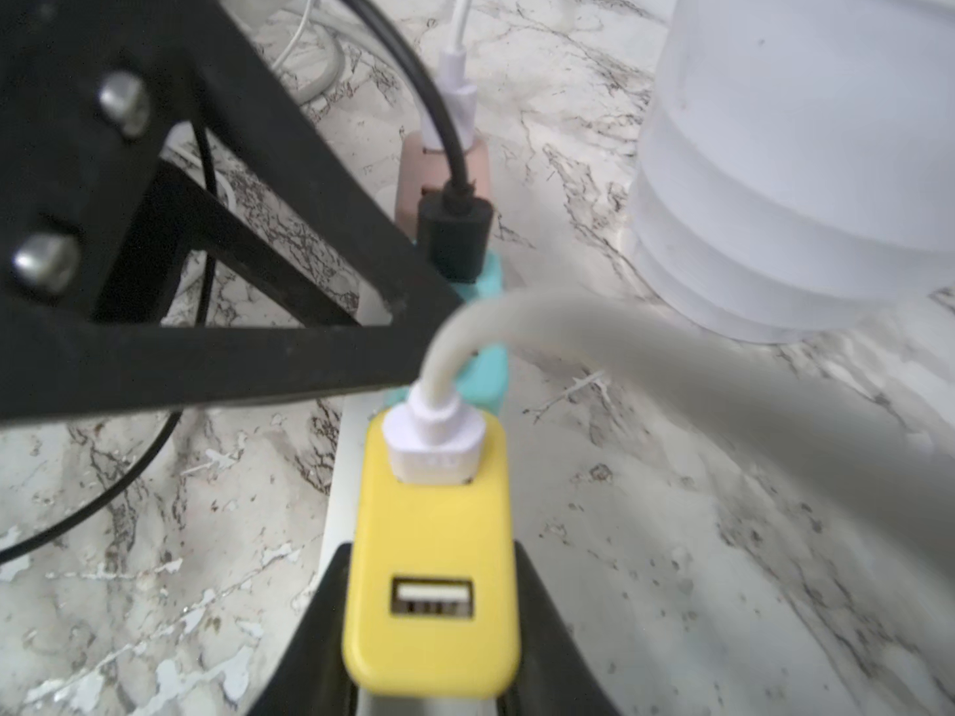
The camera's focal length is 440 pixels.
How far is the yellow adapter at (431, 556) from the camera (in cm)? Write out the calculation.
Physical size ≈ 2.5 cm
Edges: (351, 556), (514, 556)
Apparent size = 514 − 351 = 163 px
Distance from the camera = focal length × physical size ÷ apparent size = 440 × 2.5 ÷ 163 = 6.7 cm
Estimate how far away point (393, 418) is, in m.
0.073
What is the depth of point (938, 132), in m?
0.091
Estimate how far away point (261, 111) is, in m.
0.067
